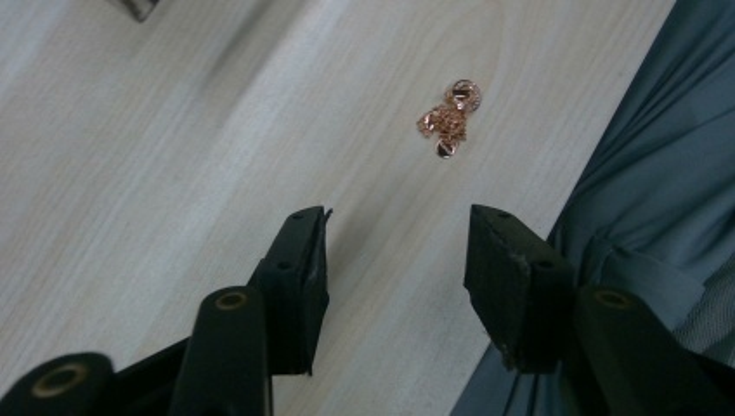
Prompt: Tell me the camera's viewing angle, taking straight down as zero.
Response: Approximately 6 degrees

